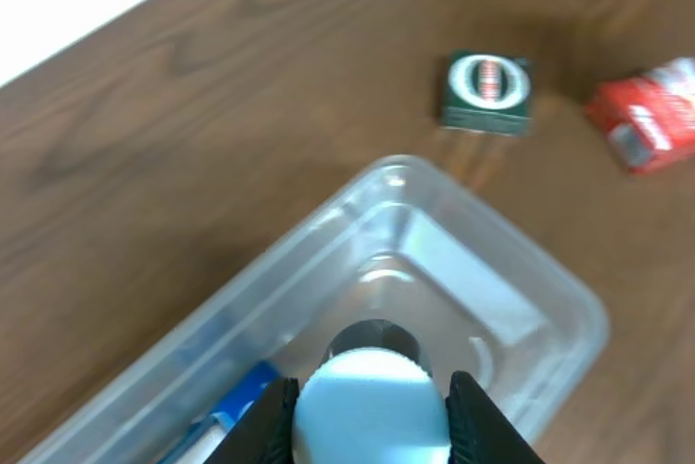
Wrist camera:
Please check if the small green box at pixel column 487, row 84's width goes beyond 12 centimeters. Return a boolean.
False
For this image, determine the depth of the small green box at pixel column 487, row 84. In centimeters, please.
Approximately 35.1 centimeters.
Tell me the distance between the camera and the red-and-white box at pixel column 663, row 115. In centimeters, please.
Approximately 33.0 centimeters.
In the actual world, the small green box at pixel column 487, row 84 is how far from the red-and-white box at pixel column 663, row 115? In centimeters, please.
Approximately 12.7 centimeters.
